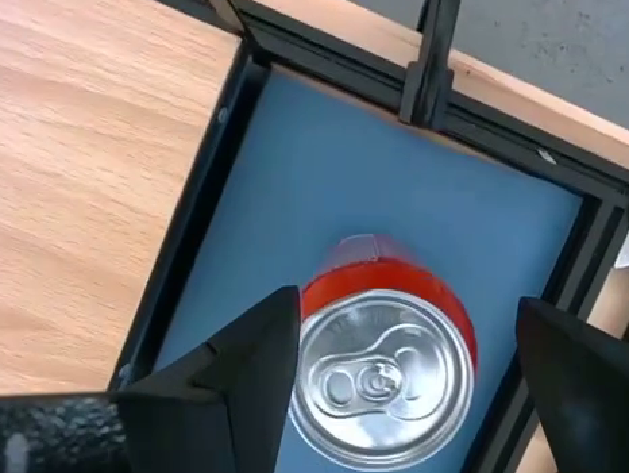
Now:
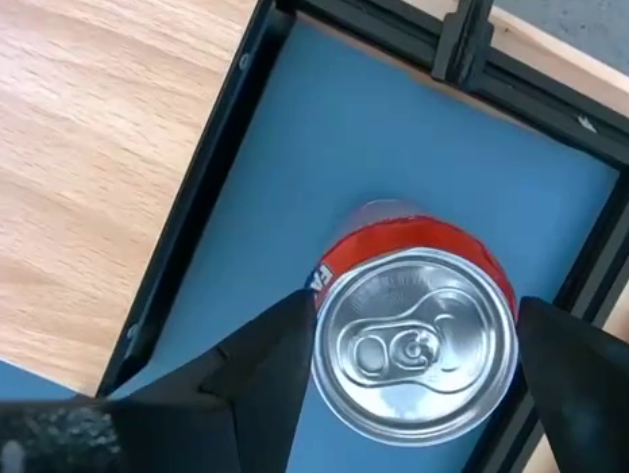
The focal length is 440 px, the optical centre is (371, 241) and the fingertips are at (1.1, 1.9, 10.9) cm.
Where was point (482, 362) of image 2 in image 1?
[442, 391]
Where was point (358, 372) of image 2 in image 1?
[328, 404]
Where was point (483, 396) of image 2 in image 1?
[447, 421]
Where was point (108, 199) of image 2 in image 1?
[98, 247]
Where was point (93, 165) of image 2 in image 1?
[84, 216]
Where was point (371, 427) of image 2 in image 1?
[343, 455]
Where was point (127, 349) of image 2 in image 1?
[120, 385]
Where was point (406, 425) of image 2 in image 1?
[374, 451]
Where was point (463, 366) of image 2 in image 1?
[425, 395]
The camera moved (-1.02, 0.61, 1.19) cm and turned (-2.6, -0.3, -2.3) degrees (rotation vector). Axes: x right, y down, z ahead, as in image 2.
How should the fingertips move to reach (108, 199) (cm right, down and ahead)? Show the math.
Same point in image 1: (98, 247)
Lens distortion: small
Corrected for the turn = (98, 247) rotated by (2.6, 0.3, 2.3) degrees = (101, 216)
Shift in y = 216 - 199 = 17 px
Pixels from centre = 216 - 241 = -25 px
Depth = (focal length · move down - pixels from centre · move ahead) / shift = (440 · 0.61 - (-25) · 1.19) / 17 = (268.4 - (-29.75)) / 17 = 298.15 / 17 = 17.5 cm
Right of the camera = (x - centre x) · depth / focal length = (108 - 371) · 17.5 / 440 = -10.5 cm
Down from the camera = (y - centre y) · depth / focal length = (199 - 241) · 17.5 / 440 = -1.7 cm
Offset = (right, down, depth) - fingertips = (-10.5, -1.7, 17.5) - (1.1, 1.9, 10.9) = (-11.6, -3.6, 6.6) cm
Between the fingers? no
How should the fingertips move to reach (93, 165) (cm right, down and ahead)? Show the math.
Same point in image 1: (84, 216)
Lens distortion: small
Corrected for the turn = (84, 216) rotated by (2.6, 0.3, 2.3) degrees = (88, 185)
Shift in y = 185 - 165 = 20 px
Pixels from centre = 185 - 241 = -56 px
Depth = (focal length · move down - pixels from centre · move ahead) / shift = (440 · 0.61 - (-56) · 1.19) / 20 = (268.4 - (-66.64)) / 20 = 335.04 / 20 = 16.8 cm
Right of the camera ≈ -10.8 cm
Down from the camera ≈ -2.9 cm
Offset = (right, down, depth) - fingertips = (-10.8, -2.9, 16.8) - (1.1, 1.9, 10.9) = (-11.9, -4.8, 5.9) cm
Between the fingers? no
